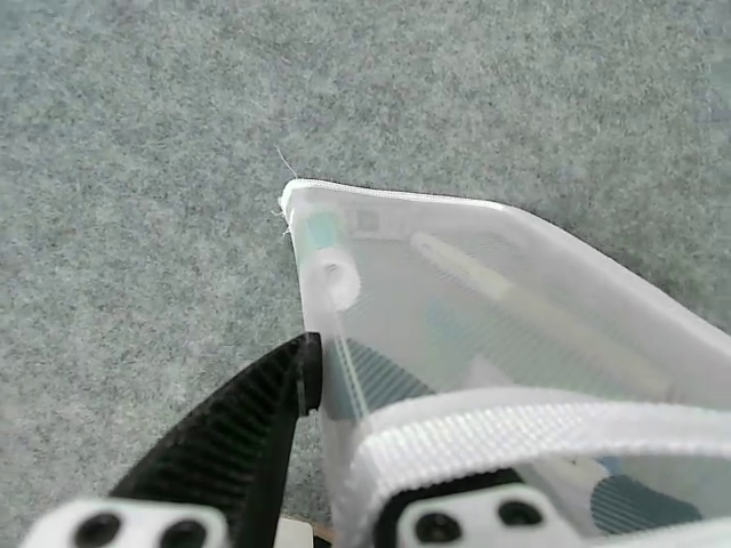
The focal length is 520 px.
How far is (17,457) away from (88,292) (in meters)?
0.088

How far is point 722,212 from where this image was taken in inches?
11.71

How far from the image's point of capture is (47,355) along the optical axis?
0.258 meters

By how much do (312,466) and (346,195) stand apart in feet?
0.470

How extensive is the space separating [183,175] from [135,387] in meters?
0.110

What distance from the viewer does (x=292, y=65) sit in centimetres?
26.8

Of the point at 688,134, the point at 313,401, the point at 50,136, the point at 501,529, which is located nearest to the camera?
the point at 501,529

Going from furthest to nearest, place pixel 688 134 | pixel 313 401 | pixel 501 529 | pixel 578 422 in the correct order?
1. pixel 688 134
2. pixel 313 401
3. pixel 578 422
4. pixel 501 529

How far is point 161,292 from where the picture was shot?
0.866 feet

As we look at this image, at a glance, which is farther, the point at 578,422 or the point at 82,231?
the point at 82,231

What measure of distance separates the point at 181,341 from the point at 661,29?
0.313m

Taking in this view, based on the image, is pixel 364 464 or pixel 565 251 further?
pixel 565 251

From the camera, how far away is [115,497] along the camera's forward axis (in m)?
0.077

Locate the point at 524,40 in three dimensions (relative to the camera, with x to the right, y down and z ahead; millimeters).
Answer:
(93, -124, 282)

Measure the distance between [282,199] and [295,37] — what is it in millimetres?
83

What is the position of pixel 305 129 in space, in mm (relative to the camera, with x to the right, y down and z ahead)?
(-25, -73, 270)

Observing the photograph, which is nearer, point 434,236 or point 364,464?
point 364,464

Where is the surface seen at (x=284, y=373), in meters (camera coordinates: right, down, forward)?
(-0.016, 0.024, 0.120)

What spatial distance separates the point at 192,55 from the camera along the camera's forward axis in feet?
0.862

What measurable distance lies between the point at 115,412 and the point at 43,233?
96 mm

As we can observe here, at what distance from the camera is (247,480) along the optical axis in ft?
0.285

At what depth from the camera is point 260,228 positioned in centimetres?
26.9

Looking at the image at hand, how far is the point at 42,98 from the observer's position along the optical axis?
10.06 inches
